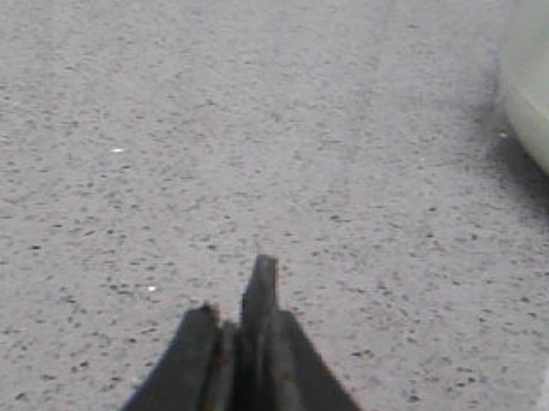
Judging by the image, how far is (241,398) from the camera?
115 millimetres

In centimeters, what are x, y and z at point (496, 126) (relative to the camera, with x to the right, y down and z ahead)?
(10.4, -3.7, 39.8)

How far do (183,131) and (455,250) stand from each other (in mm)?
120

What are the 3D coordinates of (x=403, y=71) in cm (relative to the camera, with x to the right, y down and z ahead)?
(6.9, -7.1, 44.9)

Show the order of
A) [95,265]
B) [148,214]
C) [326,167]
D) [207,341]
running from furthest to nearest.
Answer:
[326,167] → [148,214] → [95,265] → [207,341]

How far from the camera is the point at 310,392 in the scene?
0.316 feet

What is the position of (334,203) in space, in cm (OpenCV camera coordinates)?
(2.2, -0.1, 30.9)

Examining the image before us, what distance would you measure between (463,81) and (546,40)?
0.439ft

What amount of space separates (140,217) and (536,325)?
0.426 ft

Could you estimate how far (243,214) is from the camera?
0.958ft

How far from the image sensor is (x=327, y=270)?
27.0cm

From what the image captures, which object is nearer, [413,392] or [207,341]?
[207,341]

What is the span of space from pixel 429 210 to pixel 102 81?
15.7cm

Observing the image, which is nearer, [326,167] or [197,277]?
[197,277]

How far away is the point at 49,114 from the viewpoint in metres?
0.338

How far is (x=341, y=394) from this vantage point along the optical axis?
97 mm

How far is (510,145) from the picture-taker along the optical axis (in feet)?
1.253

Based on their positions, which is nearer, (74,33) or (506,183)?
(506,183)

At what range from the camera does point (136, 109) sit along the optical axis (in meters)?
0.354

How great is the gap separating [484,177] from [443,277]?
0.277 ft

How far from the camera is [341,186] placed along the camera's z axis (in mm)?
322

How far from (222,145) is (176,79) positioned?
6.6 cm

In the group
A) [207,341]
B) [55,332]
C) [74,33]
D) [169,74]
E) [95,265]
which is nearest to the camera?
[207,341]
